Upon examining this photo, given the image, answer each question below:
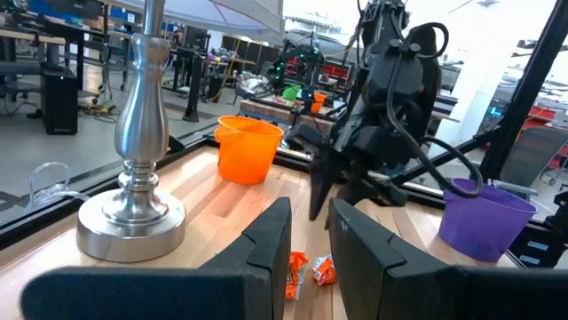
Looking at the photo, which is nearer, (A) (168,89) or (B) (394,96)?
(B) (394,96)

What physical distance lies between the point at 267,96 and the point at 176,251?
2.051m

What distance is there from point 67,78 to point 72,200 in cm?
330.5

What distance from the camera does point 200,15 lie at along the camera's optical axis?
396mm

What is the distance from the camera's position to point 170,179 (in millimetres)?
559

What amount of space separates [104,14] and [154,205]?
14.895 ft

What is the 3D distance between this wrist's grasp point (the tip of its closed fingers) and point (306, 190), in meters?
0.564

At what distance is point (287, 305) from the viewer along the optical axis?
1.074ft

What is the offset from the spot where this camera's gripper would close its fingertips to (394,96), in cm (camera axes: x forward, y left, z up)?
(22.7, -11.7, 9.6)

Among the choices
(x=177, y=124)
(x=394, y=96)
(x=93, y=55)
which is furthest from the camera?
(x=93, y=55)

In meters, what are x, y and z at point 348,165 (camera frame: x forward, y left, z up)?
(0.383, -0.083, -0.004)

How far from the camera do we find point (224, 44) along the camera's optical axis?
17.425 ft

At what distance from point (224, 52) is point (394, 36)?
5.322 meters

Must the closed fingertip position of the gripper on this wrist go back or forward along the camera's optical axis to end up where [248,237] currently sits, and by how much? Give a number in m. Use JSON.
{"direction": "back", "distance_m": 0.038}

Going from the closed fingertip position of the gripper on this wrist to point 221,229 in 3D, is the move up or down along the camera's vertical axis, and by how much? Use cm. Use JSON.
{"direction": "down", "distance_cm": 8.4}

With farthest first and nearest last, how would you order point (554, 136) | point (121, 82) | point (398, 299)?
point (121, 82), point (554, 136), point (398, 299)

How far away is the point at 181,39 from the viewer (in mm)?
5190

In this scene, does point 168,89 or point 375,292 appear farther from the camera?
point 168,89

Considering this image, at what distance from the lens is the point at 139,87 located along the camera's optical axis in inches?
12.52

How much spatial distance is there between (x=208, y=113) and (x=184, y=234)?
199.79 inches

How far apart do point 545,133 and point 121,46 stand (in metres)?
6.346

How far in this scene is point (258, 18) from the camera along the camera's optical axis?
260 millimetres

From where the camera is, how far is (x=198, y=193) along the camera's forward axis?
1.751ft

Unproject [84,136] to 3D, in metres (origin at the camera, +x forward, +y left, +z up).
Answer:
(3.155, 2.230, 0.288)

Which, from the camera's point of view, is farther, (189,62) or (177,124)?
(189,62)

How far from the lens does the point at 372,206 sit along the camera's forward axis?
68.3 centimetres

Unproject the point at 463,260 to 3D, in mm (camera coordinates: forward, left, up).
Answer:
(533, -332, -184)
